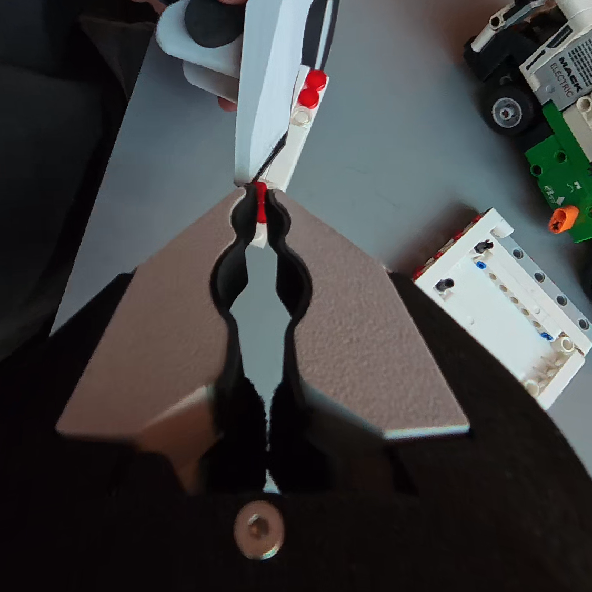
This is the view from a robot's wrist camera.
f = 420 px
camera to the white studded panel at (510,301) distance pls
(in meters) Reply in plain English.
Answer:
That's 0.236 m.
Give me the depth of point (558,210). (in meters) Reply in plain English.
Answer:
I'd estimate 0.228 m.
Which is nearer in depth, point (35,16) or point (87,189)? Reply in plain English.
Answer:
Closer: point (35,16)
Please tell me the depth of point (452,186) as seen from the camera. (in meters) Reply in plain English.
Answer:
Approximately 0.243 m.
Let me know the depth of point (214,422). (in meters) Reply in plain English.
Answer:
0.074 m, roughly.
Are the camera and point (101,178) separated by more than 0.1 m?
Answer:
yes
